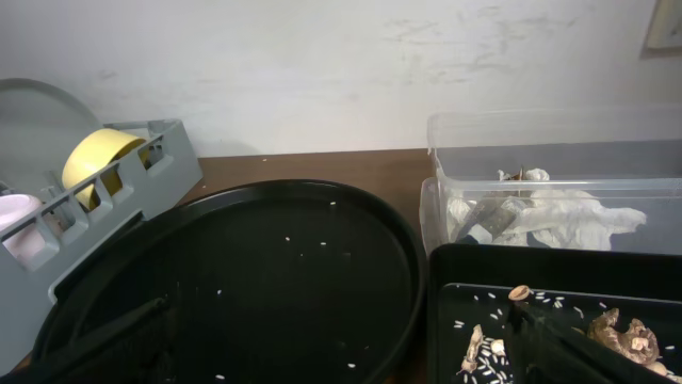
How big is the sideways gap from the hand to the black tray located at 623,281, and which way?
right by 23.7 cm
Estimate how much forward motion is left before the fingertips come level with the black tray located at 623,281.
15.8 cm
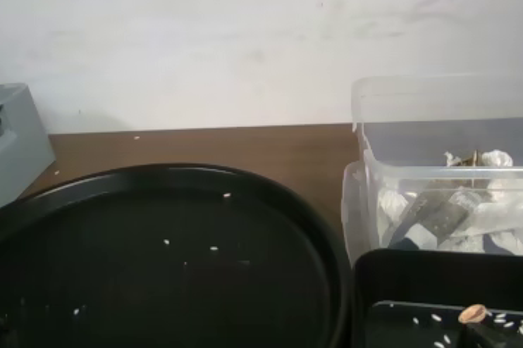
How big is the sideways gap from the hand to the black tray located at 413,283, and which way?
right by 12.4 cm
Estimate how much forward motion is left before the fingertips come level with the black tray located at 413,283.
18.5 cm
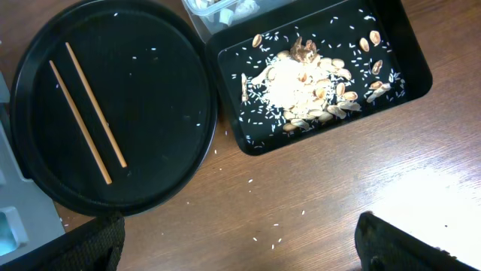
How big is the sideways gap from the hand to the black tray located at 398,50, and which way?
right by 22.8 cm
Estimate how much forward motion is left before the fingertips come level with the black tray located at 398,50.
29.6 cm
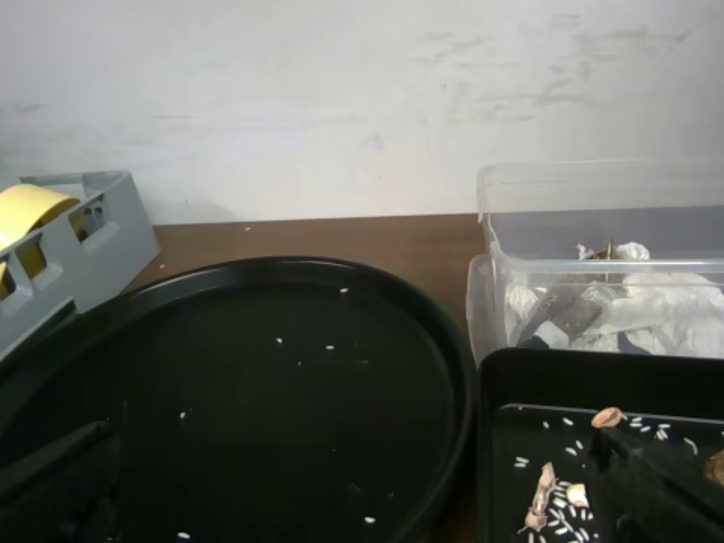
How big is the sideways gap from the hand to the black tray located at 272,371, and which way?
left by 6.2 cm
Estimate how much forward motion is left before the fingertips come level with the black tray located at 272,371.
24.3 cm
